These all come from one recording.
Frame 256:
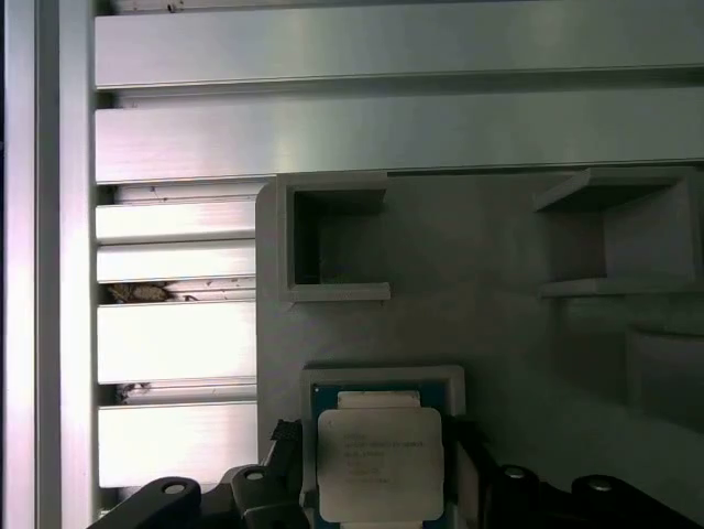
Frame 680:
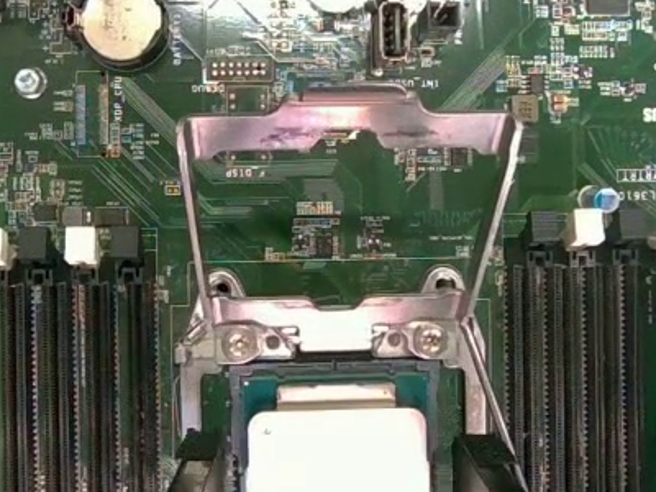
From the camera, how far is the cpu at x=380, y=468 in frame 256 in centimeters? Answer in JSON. {"value_cm": 14.3}
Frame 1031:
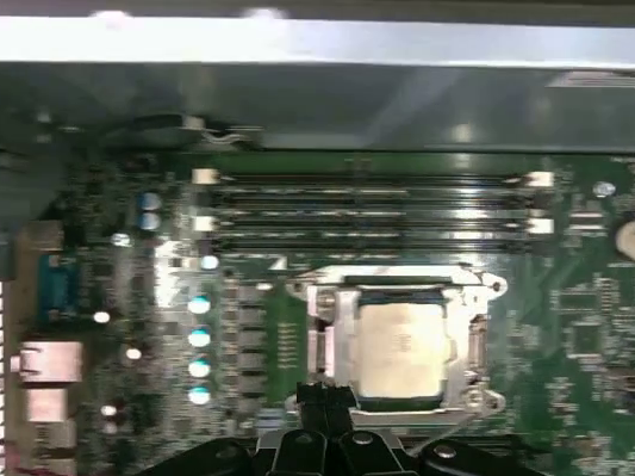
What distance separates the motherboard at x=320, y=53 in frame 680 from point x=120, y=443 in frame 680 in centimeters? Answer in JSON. {"value_cm": 11.0}
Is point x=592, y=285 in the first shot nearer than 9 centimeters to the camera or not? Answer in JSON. {"value": false}
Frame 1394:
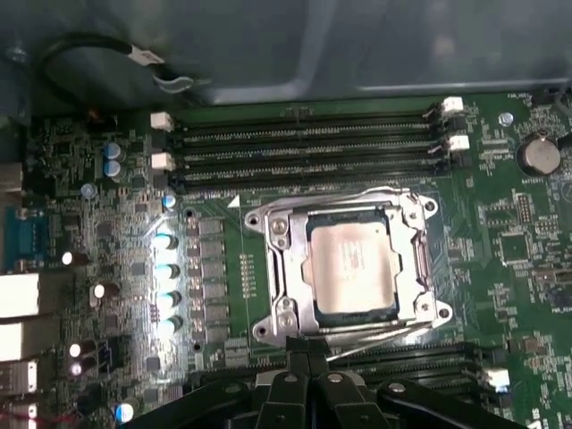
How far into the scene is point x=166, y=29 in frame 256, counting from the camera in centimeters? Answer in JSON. {"value_cm": 17.8}
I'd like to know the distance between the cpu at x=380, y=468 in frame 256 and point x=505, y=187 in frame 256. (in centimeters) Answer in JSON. {"value_cm": 11.3}
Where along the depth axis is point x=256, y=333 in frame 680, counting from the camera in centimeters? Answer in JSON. {"value_cm": 15.9}
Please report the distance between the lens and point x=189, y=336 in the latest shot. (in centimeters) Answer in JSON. {"value_cm": 17.5}
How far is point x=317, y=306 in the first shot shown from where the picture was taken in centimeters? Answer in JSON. {"value_cm": 16.6}
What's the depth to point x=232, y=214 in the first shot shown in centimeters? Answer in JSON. {"value_cm": 17.4}
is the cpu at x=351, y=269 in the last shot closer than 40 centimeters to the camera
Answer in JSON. {"value": true}
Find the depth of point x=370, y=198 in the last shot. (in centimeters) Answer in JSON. {"value_cm": 18.7}
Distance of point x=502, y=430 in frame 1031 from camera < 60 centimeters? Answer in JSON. {"value": true}
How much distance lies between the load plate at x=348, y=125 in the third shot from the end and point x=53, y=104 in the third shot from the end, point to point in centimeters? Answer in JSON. {"value_cm": 7.4}
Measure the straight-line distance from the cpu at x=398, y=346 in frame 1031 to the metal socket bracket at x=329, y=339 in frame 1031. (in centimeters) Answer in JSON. {"value_cm": 3.2}
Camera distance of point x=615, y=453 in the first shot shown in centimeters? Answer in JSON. {"value_cm": 16.4}
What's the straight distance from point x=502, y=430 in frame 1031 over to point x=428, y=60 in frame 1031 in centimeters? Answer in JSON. {"value_cm": 21.5}
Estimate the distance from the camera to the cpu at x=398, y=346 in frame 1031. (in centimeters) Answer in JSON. {"value_cm": 22.1}
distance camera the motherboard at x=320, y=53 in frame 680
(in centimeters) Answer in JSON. {"value_cm": 16.2}
